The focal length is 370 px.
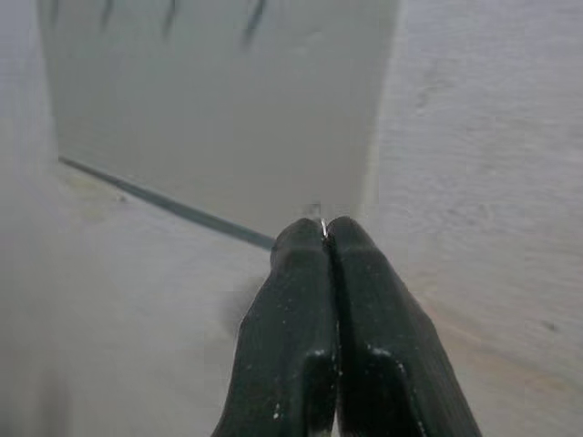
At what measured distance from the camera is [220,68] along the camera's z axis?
20.3 cm

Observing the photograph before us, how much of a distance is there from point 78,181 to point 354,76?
25.3 cm

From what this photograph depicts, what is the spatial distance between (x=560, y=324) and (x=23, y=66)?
400mm

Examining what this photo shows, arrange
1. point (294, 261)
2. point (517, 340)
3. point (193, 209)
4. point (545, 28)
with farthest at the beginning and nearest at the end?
point (193, 209) → point (517, 340) → point (545, 28) → point (294, 261)

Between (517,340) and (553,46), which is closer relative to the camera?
(553,46)

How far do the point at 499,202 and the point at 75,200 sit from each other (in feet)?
1.061

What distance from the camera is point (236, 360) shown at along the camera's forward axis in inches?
2.35

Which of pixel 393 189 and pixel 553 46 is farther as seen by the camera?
pixel 393 189

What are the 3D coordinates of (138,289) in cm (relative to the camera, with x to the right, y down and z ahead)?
(-12.9, 6.4, 31.0)

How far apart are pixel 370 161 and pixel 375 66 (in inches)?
1.67

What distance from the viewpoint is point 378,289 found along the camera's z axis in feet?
0.215

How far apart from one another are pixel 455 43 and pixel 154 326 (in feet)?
0.973

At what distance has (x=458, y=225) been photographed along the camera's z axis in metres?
0.166

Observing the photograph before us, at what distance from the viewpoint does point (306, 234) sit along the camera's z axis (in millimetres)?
83

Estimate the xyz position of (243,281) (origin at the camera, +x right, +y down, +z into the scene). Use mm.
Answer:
(-31, 45, 242)

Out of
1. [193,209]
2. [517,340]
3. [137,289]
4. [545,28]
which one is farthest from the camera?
[137,289]

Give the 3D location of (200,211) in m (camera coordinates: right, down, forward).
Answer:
(-0.060, -0.001, 0.243)

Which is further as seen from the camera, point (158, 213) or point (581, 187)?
point (158, 213)

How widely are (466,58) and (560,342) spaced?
0.127 m

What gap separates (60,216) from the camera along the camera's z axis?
0.343 meters

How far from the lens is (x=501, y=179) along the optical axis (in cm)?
15.3

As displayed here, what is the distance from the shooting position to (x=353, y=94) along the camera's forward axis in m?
0.172

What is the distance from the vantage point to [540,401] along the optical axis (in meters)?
0.170
